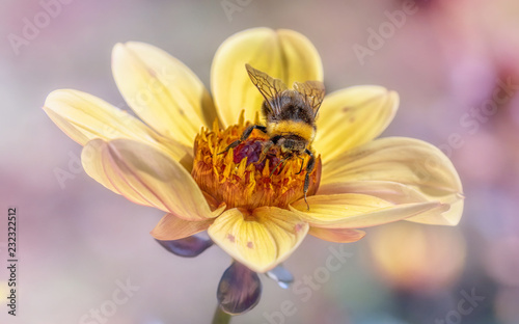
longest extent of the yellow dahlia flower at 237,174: 74 mm
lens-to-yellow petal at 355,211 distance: 135 mm
